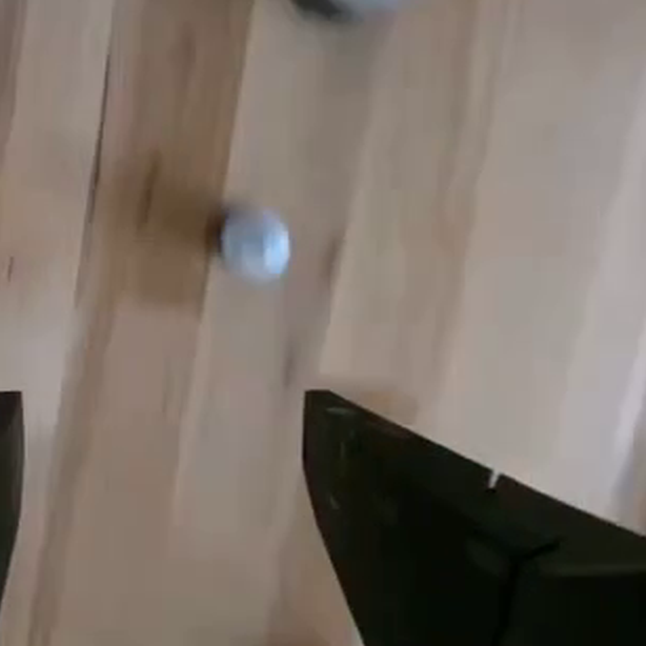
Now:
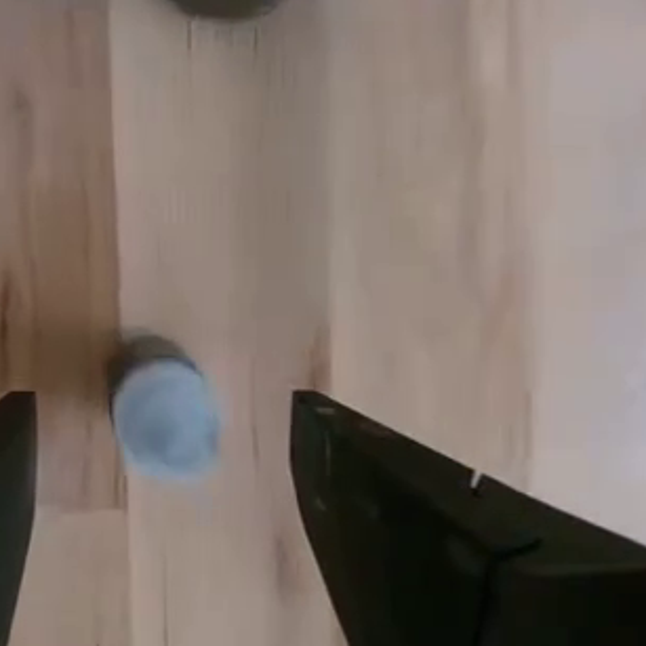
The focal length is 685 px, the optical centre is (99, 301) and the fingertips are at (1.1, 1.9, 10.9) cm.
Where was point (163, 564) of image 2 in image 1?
[217, 351]
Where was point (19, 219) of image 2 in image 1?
[173, 123]
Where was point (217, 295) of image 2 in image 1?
[285, 188]
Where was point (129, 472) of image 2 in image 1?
[209, 287]
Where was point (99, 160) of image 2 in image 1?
[230, 92]
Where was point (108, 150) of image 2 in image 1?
[236, 86]
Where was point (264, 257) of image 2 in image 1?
[318, 169]
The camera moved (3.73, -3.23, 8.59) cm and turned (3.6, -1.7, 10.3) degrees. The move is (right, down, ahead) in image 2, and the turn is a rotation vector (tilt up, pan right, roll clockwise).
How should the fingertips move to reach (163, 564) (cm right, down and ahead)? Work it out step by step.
In image 1: (217, 351)
Lens distortion: small
Without the rotation = (217, 351) rotated by (-3.6, 1.7, -10.3) degrees = (250, 371)
Shift in y = 371 - 564 = -193 px
Pixels from centre = 371 - 301 = 70 px
Depth = (focal length · move down - pixels from centre · move ahead) / shift = (685 · (-3.23) - 70 · 8.59) / (-193) = (-2212.55 - 601.3) / (-193) = -2813.85 / (-193) = 14.6 cm
Right of the camera = (x - centre x) · depth / focal length = (163 - 99) · 14.6 / 685 = 1.4 cm
Down from the camera = (y - centre y) · depth / focal length = (564 - 301) · 14.6 / 685 = 5.6 cm
Offset = (right, down, depth) - fingertips = (1.4, 5.6, 14.6) - (1.1, 1.9, 10.9) = (0.3, 3.7, 3.7) cm
Between the fingers? no
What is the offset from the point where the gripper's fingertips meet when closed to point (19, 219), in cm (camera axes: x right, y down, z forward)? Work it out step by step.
In image 1: (173, 123)
Lens distortion: small
Without the rotation = (173, 123) rotated by (-3.6, 1.7, -10.3) degrees = (163, 156)
Shift in x = 163 - 19 = 144 px
Pixels from centre = 163 - 99 = 64 px
Depth = (focal length · move right - pixels from centre · move ahead) / shift = (685 · 3.73 - 64 · 8.59) / 144 = (2555.05 - 549.76) / 144 = 2005.29 / 144 = 13.9 cm
Right of the camera = (x - centre x) · depth / focal length = (19 - 99) · 13.9 / 685 = -1.6 cm
Down from the camera = (y - centre y) · depth / focal length = (219 - 301) · 13.9 / 685 = -1.7 cm
Offset = (right, down, depth) - fingertips = (-1.6, -1.7, 13.9) - (1.1, 1.9, 10.9) = (-2.7, -3.6, 3.0) cm
Between the fingers? no
